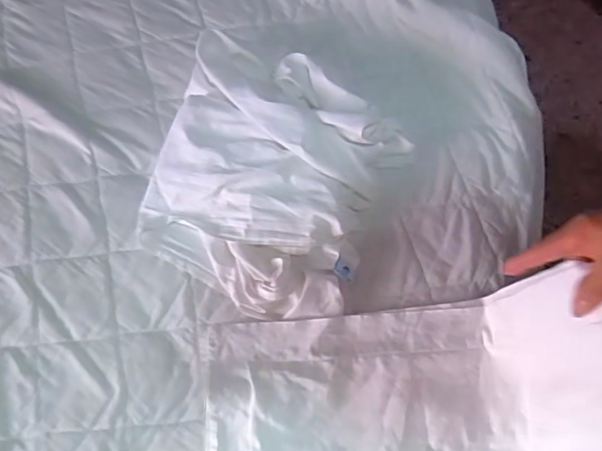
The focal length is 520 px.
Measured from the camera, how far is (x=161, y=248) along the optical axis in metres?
0.660

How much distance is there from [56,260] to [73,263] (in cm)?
2.2

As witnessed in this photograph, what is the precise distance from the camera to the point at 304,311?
620 mm

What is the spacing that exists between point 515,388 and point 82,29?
0.764 metres

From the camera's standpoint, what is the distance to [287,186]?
64.4cm

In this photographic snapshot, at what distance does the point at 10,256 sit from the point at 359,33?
0.567 meters

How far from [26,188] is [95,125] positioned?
0.410ft

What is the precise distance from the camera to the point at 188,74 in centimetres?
74.6

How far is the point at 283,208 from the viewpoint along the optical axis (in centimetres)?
63.0

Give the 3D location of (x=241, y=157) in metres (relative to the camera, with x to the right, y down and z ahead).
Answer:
(-0.075, -0.085, 0.643)

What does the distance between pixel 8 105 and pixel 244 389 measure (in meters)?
0.520

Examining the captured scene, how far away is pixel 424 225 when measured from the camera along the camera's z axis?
0.671m

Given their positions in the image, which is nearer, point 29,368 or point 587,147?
point 29,368

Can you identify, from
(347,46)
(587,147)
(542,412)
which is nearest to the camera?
(542,412)

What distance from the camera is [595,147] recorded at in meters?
1.237

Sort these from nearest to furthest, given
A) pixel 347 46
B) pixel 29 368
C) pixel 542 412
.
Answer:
pixel 542 412, pixel 29 368, pixel 347 46

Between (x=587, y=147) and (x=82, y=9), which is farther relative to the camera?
(x=587, y=147)

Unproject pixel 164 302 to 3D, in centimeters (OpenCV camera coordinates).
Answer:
(-17.1, 9.6, 64.8)

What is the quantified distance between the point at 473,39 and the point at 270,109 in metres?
0.304

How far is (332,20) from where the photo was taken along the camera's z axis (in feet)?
2.535

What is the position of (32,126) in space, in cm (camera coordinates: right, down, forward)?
(-37.8, -14.0, 71.7)

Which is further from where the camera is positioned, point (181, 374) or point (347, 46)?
point (347, 46)

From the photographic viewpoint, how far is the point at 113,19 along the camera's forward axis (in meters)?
0.782
